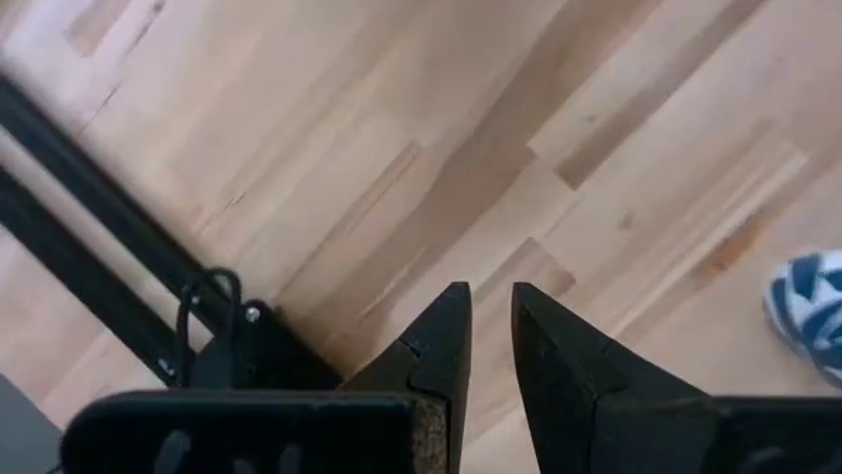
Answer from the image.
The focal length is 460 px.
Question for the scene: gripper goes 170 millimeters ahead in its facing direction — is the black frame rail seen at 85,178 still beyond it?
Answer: Yes
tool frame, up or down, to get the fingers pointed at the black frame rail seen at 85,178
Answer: Down
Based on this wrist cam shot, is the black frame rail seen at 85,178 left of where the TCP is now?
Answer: Yes
